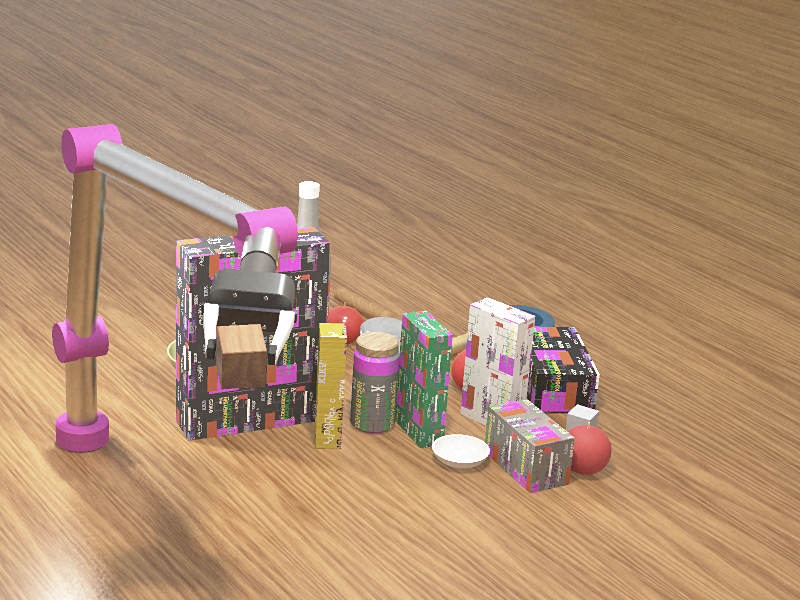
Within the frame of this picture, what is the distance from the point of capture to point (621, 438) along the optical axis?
222.7cm

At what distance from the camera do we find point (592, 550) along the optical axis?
194.3 centimetres

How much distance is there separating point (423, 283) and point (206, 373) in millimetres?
699

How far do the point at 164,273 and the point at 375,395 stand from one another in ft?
2.216

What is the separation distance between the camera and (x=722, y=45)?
4.559 m

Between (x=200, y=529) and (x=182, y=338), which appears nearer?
(x=200, y=529)

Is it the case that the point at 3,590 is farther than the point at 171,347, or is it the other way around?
the point at 171,347

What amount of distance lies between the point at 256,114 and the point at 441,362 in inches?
64.20

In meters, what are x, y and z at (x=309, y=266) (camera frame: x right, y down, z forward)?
(-0.126, -0.047, 2.108)

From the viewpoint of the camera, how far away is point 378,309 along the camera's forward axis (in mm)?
2540

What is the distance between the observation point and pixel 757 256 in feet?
9.673

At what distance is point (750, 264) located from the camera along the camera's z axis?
9.536ft

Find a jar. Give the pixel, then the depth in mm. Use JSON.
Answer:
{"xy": [375, 382], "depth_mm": 2153}

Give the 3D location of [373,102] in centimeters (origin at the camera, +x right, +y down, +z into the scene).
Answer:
(-6.6, -49.1, 376.3)

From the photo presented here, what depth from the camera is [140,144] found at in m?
3.344

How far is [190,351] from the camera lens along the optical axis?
208.4 centimetres

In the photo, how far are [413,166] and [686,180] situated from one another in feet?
1.988
